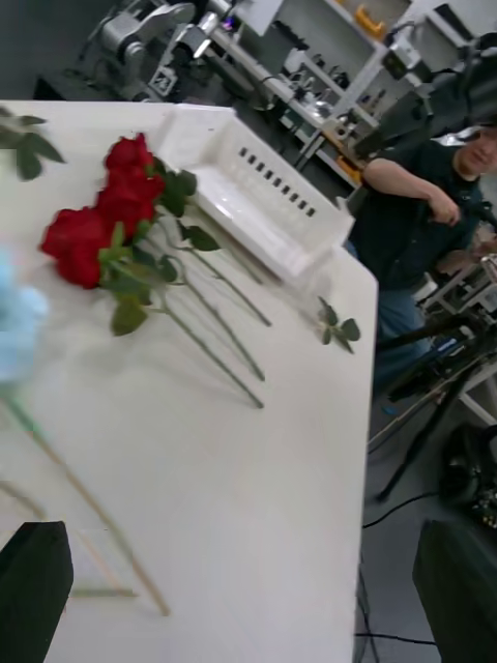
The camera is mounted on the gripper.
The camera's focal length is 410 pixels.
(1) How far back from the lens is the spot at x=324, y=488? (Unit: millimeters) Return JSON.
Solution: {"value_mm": 474}
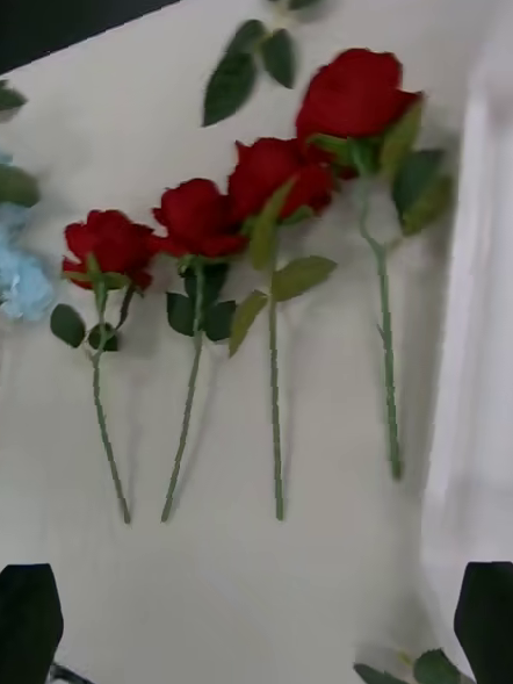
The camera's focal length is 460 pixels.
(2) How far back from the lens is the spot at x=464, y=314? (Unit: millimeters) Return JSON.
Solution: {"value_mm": 300}
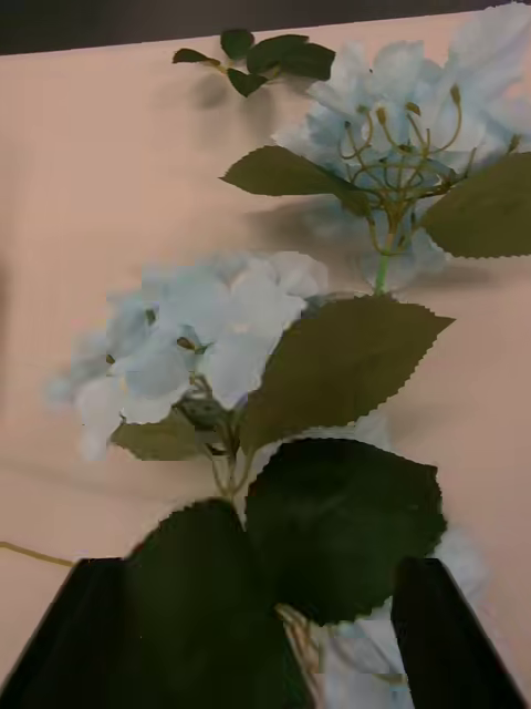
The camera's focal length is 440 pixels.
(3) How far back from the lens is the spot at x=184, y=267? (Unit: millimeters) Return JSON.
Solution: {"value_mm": 319}
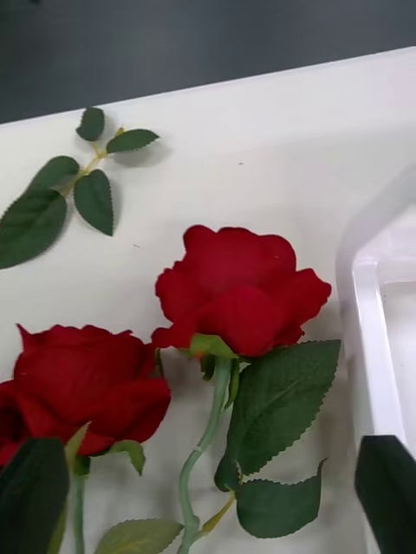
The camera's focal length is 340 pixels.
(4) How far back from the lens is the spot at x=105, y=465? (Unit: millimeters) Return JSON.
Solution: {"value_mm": 197}
